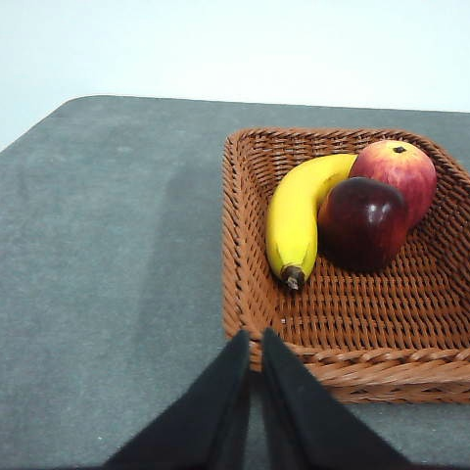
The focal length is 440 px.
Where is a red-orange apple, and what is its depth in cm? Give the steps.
Position in the image: (398, 164)
Endpoints: (366, 147), (431, 202)
Size in pixels = √((431 - 366)² + (202 - 147)²) = 85 px
True size ≈ 6.7 cm
Distance = focal length · true size / size in pixels = 440 · 6.7 / 85 = 34.7 cm
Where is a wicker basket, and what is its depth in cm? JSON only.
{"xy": [458, 322], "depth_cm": 28.8}
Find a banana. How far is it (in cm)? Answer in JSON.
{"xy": [302, 190], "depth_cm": 34.4}
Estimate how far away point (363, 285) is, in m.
0.315
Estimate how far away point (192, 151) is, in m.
0.531
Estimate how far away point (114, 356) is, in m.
0.264
